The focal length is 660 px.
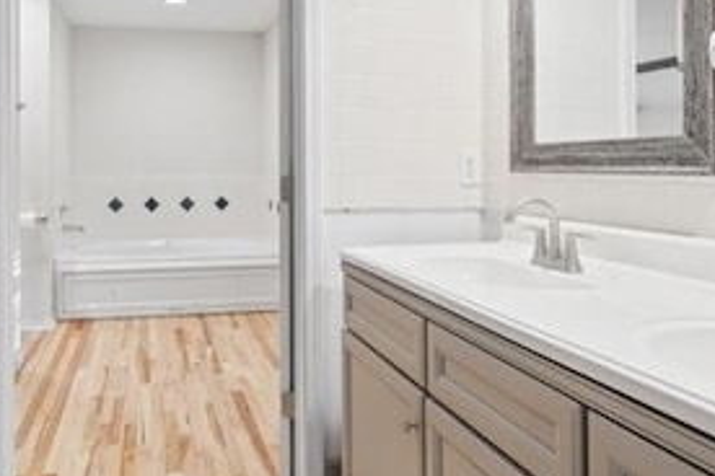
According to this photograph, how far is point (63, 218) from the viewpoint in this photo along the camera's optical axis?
16.9ft

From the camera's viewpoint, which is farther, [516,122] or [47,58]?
[47,58]

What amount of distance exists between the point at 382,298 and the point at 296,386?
0.69 meters

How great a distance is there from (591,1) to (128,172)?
4525mm

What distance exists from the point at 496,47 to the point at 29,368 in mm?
2986

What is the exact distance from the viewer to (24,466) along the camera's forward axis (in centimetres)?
246

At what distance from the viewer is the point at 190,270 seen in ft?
15.9

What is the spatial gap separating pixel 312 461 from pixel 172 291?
287 centimetres

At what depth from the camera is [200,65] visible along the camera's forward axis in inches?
222

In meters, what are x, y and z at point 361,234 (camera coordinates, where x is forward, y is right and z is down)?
(2.22, -0.01, -0.02)

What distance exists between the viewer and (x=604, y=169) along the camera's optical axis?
5.91ft

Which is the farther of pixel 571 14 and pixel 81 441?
pixel 81 441

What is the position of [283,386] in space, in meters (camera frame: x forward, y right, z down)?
(2.33, -0.28, 0.50)

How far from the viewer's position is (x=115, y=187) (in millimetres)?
5489

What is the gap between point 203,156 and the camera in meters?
5.80

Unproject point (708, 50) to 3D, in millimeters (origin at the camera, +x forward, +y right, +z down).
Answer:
(1499, 716, -406)

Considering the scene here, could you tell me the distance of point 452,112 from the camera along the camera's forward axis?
2277 mm

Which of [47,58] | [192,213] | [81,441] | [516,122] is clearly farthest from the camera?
[192,213]

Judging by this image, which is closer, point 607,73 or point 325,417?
point 607,73

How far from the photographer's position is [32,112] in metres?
4.09

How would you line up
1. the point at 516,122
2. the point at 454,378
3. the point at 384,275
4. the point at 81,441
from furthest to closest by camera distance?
the point at 81,441
the point at 516,122
the point at 384,275
the point at 454,378

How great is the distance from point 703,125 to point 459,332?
2.30 ft

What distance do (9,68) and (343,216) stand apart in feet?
3.75
